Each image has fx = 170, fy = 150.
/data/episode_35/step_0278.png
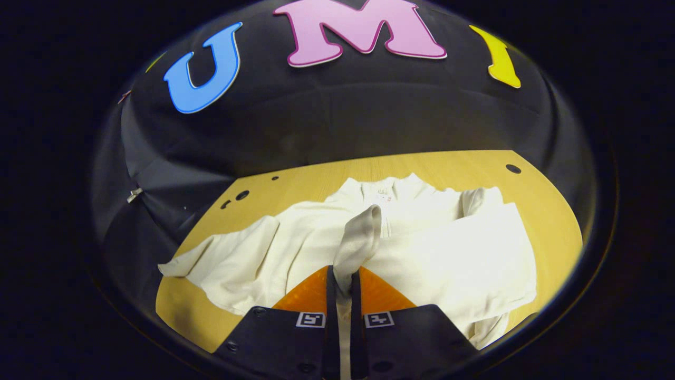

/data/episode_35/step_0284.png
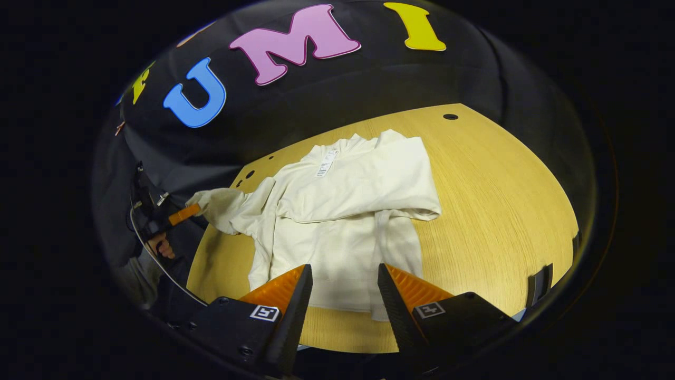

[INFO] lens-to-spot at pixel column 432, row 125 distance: 42.6 cm
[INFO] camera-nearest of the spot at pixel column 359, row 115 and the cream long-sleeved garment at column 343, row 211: the cream long-sleeved garment at column 343, row 211
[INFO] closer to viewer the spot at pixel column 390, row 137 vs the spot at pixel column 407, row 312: the spot at pixel column 407, row 312
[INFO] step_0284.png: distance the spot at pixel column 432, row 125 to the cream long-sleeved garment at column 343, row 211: 41.2 cm
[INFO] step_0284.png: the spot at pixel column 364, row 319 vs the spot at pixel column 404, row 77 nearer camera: the spot at pixel column 364, row 319
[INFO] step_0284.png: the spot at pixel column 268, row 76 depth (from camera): 37.9 cm
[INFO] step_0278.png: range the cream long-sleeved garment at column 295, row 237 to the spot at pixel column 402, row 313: 25.5 cm
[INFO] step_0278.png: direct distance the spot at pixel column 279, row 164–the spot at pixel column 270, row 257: 34.8 cm
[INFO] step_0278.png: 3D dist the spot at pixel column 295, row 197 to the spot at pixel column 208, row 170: 41.1 cm
